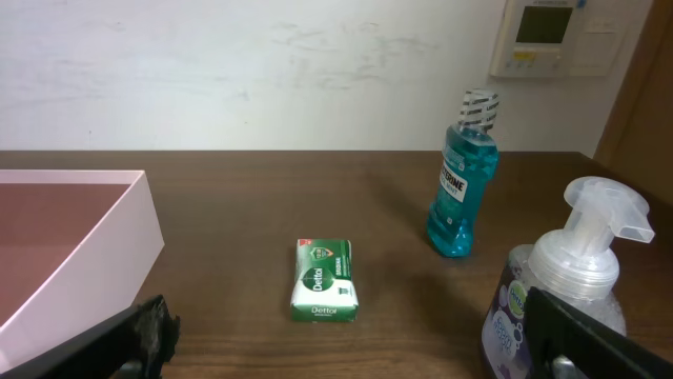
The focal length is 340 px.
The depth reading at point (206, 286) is 13 inches.
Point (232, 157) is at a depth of 23 inches.
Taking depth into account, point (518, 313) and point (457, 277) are 11 inches apart.
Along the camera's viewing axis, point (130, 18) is 20 inches out.
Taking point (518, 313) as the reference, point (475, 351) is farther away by 8 inches.
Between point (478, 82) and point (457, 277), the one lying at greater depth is point (478, 82).
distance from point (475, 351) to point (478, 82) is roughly 19 inches
